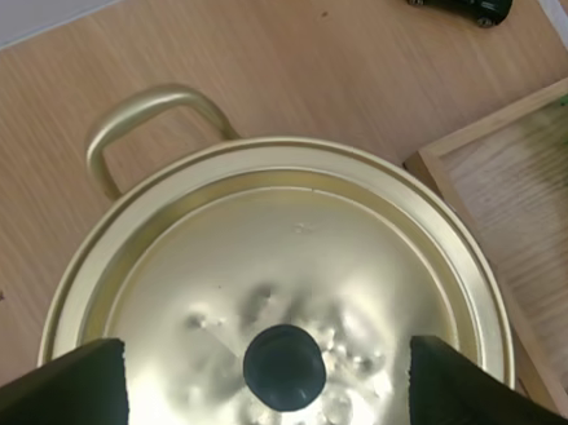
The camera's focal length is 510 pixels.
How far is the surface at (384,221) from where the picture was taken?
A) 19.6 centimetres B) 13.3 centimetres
A
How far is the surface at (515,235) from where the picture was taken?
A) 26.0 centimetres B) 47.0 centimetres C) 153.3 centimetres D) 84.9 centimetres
A
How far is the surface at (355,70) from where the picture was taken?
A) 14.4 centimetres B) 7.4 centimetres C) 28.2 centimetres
C
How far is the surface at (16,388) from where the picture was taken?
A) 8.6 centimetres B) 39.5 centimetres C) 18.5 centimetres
A
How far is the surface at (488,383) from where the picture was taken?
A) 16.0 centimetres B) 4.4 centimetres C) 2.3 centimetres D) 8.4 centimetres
D
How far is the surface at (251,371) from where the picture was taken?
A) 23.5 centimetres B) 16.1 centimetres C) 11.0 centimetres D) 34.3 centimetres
B
